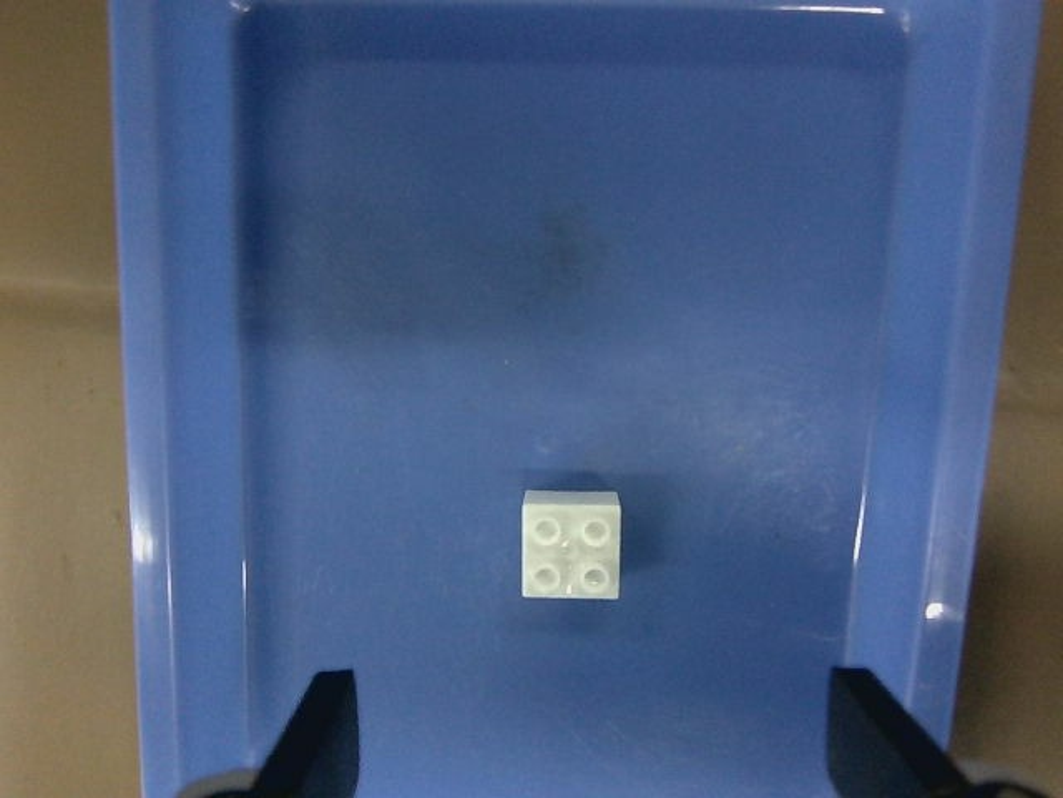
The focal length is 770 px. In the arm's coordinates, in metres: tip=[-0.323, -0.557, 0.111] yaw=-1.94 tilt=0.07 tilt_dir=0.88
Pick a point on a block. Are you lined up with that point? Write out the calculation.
Block: pixel (570, 527)
Spot straight below the gripper: (593, 553)
Offset right in the picture ≈ -0.007 m
Offset up in the picture ≈ 0.008 m
Picture right, in the arm's axes = (cos(yaw), sin(yaw)) = (cos(-1.94), sin(-1.94)) = (-0.361, -0.933)
Picture up, in the arm's axes = (-sin(yaw), cos(yaw)) = (0.933, -0.361)
Move = offset right · picture right + offset up · picture up = -0.007 · (-0.361, -0.933) + 0.008 · (0.933, -0.361) = (0.010, 0.004) m
New position = tip + move = (-0.323, -0.557) + (0.010, 0.004) = (-0.313, -0.553) m
Distance to move = √(0.010² + 0.004²) = 0.011 m
Lined up (within 0.02 m)? 0.011 < 0.02, so yes
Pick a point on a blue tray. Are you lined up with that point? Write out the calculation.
Blue tray: pixel (459, 256)
Spot straight below the gripper: (593, 553)
Offset right in the picture ≈ -0.044 m
Offset up in the picture ≈ 0.098 m
Picture right, in the arm's axes = (cos(yaw), sin(yaw)) = (cos(-1.94), sin(-1.94)) = (-0.361, -0.933)
Picture up, in the arm's axes = (-sin(yaw), cos(yaw)) = (0.933, -0.361)
Move = offset right · picture right + offset up · picture up = -0.044 · (-0.361, -0.933) + 0.098 · (0.933, -0.361) = (0.107, 0.006) m
New position = tip + move = (-0.323, -0.557) + (0.107, 0.006) = (-0.216, -0.551) m
Distance to move = √(0.107² + 0.006²) = 0.107 m
Lined up (within 0.02 m)? 0.107 ≥ 0.02, so no
